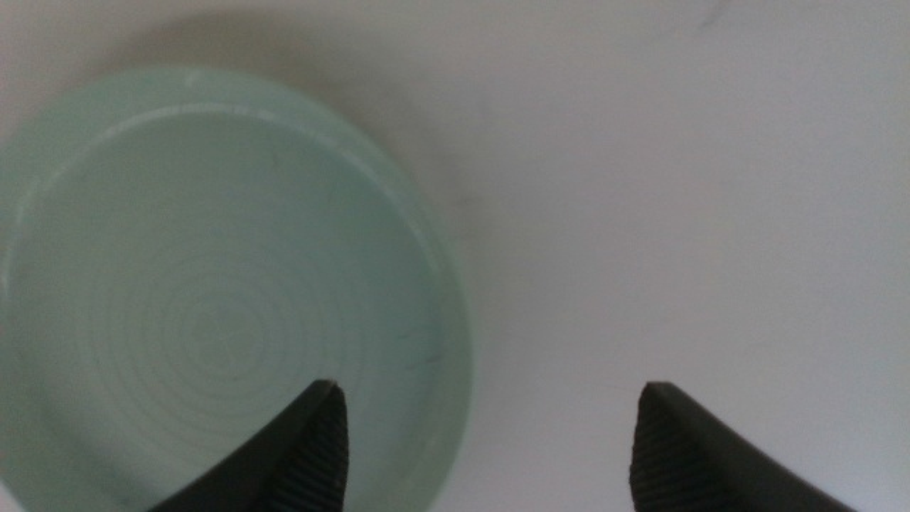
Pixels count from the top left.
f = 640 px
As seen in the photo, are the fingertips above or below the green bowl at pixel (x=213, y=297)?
below
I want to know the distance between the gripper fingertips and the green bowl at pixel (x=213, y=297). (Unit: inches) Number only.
5.5
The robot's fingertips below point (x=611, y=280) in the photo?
yes
